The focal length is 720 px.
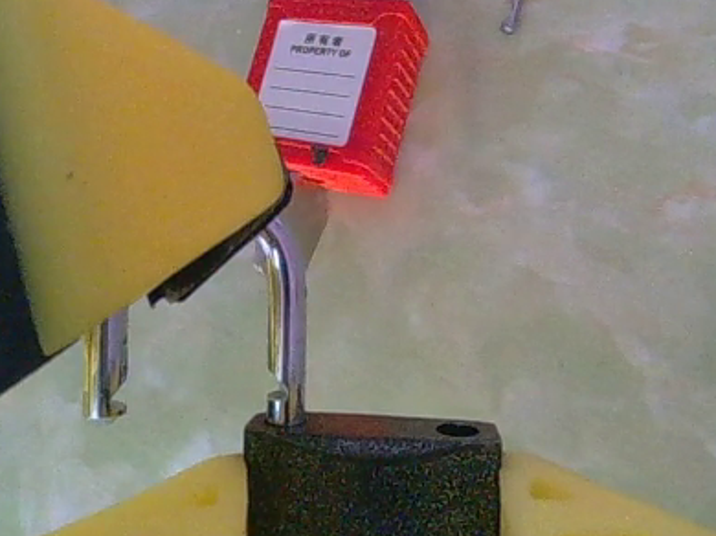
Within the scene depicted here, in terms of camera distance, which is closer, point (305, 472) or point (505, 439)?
point (305, 472)

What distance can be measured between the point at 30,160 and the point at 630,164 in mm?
136

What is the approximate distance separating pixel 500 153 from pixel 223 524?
0.120m

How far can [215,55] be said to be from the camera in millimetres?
208

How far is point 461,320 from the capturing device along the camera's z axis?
17.0 centimetres

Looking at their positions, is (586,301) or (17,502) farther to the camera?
(17,502)

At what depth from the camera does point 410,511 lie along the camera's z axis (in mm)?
83

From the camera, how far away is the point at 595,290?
6.27 inches

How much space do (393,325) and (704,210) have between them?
75 mm

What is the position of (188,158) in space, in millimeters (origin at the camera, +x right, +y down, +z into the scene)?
(-18, -11, 73)

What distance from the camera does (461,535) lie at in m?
0.083

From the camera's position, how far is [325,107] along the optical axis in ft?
0.549

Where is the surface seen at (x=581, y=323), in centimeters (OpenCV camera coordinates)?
(4.9, 1.2, 16.0)

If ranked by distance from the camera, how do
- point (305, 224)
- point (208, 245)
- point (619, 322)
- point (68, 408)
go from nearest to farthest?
point (208, 245) → point (619, 322) → point (305, 224) → point (68, 408)

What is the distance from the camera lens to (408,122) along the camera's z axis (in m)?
0.182

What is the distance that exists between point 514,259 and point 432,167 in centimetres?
3.1

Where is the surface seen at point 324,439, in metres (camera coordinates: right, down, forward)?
(-0.004, 0.020, 0.085)

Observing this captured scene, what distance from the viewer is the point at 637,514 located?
0.076 metres

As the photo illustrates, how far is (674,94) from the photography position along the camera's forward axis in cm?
15.9

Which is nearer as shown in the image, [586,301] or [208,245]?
[208,245]

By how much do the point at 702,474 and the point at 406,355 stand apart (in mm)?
67

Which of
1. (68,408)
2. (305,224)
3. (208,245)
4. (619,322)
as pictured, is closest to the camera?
(208,245)

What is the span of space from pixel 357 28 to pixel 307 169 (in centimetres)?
3.6
